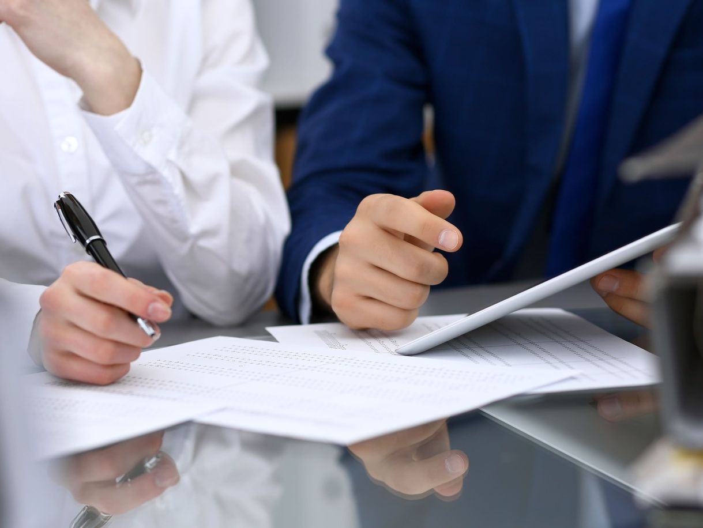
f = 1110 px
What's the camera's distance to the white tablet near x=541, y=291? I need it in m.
It's about 0.784 meters away.
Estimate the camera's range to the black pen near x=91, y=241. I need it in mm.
Depth: 846 millimeters.
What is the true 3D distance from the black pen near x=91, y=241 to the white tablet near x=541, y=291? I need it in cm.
About 34.1 centimeters.
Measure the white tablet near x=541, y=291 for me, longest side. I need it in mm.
Looks like 217 millimeters.
